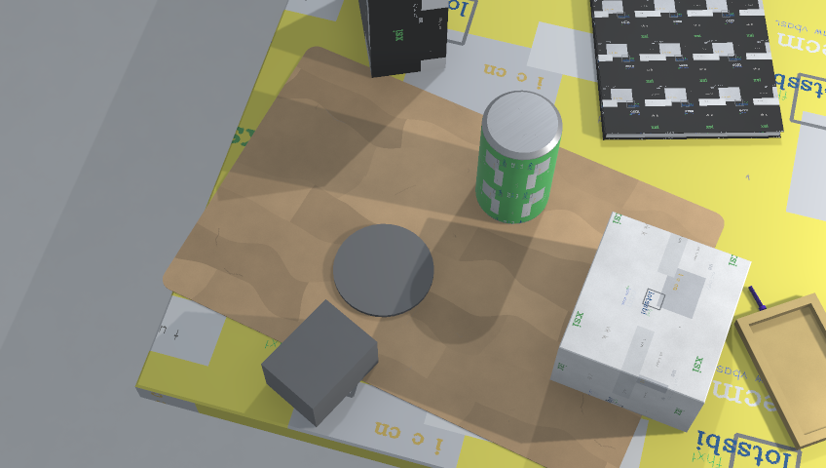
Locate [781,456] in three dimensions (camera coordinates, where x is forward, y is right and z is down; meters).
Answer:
(1.071, 0.301, 0.181)

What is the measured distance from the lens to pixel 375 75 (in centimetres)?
123.0

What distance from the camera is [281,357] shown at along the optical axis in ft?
3.47

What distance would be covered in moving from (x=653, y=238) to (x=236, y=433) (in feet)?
3.73

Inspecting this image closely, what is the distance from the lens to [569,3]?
1.27 metres

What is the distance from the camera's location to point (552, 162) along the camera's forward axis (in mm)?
1090

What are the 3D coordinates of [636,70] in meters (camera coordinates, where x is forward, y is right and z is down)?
(1.225, 0.208, -0.152)

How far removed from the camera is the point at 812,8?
4.174 feet

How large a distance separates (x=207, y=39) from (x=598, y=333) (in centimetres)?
151.6

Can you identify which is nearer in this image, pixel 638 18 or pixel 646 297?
pixel 646 297

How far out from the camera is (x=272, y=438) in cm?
205.8

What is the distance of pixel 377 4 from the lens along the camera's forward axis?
1.13m

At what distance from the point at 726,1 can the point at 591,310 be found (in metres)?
0.39

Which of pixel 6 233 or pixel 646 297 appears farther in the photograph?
pixel 6 233

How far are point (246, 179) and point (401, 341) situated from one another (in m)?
0.21

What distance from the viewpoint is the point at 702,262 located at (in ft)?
3.50

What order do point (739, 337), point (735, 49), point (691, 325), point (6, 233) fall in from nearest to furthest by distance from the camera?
point (691, 325) → point (739, 337) → point (735, 49) → point (6, 233)
